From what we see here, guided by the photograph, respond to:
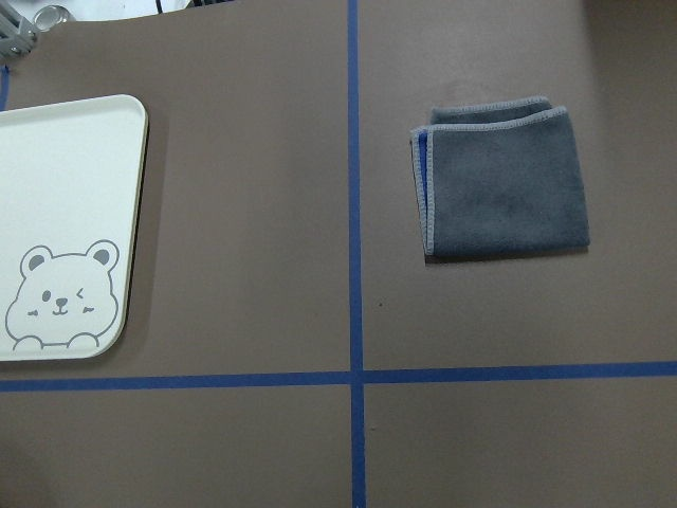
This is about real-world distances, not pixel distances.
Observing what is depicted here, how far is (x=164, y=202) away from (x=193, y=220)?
0.122 ft

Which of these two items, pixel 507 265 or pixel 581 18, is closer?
pixel 507 265

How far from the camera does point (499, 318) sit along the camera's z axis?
376mm

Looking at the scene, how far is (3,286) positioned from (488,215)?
0.452 metres

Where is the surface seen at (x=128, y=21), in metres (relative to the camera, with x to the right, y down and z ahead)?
(-0.235, -0.257, 0.543)

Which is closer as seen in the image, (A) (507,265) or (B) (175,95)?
(A) (507,265)

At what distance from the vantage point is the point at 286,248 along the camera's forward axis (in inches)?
16.80

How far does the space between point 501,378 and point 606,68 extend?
0.925ft

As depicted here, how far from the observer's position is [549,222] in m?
0.383

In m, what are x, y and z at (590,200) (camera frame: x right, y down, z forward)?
(0.200, -0.041, 0.390)

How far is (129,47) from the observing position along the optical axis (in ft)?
1.744

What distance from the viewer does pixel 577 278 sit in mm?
374

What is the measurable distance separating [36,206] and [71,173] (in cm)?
4.8

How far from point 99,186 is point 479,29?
0.395 meters

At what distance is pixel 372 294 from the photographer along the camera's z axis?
1.313 ft

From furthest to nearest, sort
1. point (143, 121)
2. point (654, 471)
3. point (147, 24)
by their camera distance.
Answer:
point (147, 24), point (143, 121), point (654, 471)

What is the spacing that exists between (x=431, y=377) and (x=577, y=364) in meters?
0.106

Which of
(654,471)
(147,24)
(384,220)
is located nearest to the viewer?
(654,471)

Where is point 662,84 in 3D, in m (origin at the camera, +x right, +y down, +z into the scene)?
(0.271, -0.141, 0.408)

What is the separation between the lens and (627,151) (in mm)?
396

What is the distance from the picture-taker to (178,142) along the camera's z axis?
1.580 feet

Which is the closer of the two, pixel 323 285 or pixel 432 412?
pixel 432 412

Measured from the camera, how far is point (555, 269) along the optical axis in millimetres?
379
